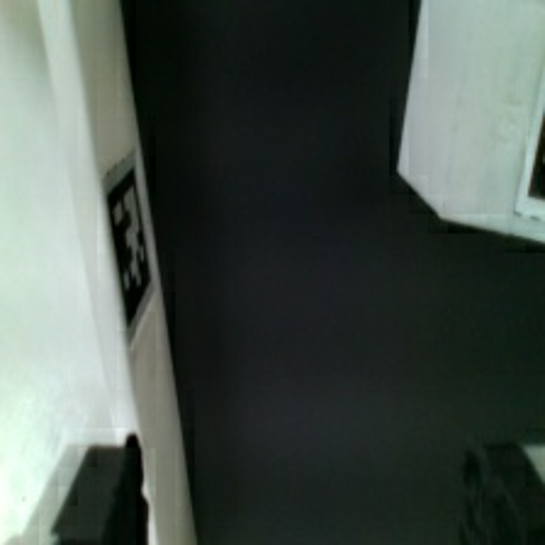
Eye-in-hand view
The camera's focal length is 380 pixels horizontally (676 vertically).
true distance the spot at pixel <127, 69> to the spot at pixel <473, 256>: 4.4 inches.
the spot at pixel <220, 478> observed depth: 5.4 inches.
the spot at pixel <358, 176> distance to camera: 4.7 inches.
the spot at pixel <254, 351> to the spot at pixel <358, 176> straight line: 1.8 inches.
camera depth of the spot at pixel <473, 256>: 5.0 inches.
